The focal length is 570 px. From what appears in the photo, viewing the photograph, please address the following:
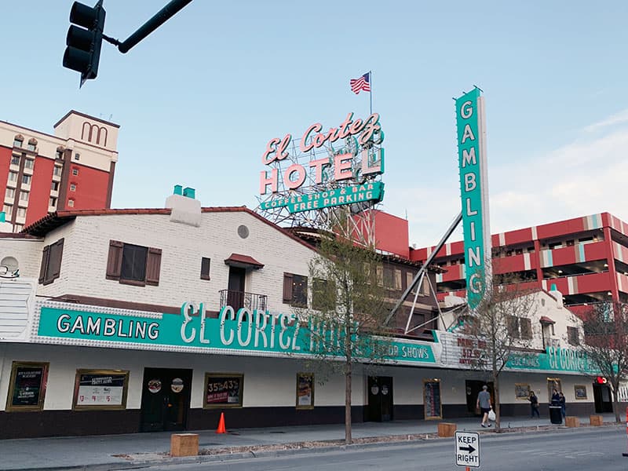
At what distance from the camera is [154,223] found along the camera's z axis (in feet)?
72.7

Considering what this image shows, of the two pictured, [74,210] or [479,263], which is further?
[479,263]

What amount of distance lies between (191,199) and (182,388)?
24.5 feet

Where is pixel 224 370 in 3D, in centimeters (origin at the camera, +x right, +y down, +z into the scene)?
(-363, 544, 2309)

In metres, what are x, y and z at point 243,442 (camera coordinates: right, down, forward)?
(-2.29, 6.75, 18.64)

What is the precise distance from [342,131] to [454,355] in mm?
18376

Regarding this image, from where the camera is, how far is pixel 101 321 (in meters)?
17.7

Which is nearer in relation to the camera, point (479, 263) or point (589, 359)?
point (479, 263)

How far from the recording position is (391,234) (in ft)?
175

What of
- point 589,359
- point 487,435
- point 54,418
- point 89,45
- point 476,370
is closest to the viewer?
point 89,45

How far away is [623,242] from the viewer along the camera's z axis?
6456 cm

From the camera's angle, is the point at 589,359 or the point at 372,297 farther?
the point at 589,359

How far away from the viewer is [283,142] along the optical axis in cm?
4406

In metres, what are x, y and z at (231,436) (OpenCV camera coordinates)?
(-2.96, 7.18, 20.45)

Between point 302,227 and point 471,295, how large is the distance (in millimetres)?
11994

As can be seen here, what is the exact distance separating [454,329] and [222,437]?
52.1ft

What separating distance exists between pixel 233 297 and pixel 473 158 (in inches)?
640

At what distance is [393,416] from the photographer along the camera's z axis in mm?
30109

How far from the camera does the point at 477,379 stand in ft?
117

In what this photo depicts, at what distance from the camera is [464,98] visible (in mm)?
33406

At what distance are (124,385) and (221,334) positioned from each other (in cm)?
390

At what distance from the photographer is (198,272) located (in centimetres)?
2302

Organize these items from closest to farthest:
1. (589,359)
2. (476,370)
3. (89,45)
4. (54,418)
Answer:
(89,45) → (54,418) → (476,370) → (589,359)
